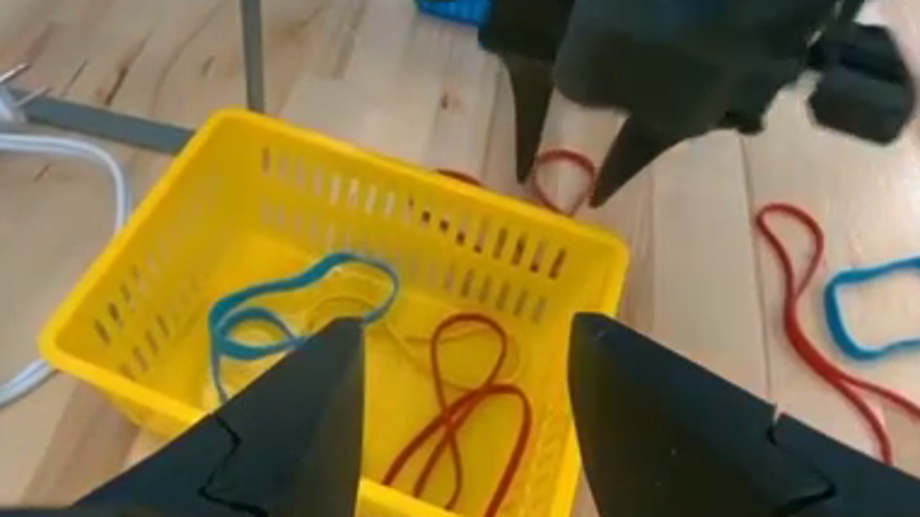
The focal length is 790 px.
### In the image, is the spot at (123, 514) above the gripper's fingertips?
No

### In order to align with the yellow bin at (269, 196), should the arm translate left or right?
Left

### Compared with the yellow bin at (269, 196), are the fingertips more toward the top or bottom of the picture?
Bottom

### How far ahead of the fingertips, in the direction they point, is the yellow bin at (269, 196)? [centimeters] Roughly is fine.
~19cm

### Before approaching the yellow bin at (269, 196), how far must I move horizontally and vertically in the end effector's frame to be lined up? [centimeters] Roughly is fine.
6cm to the left; 4cm down

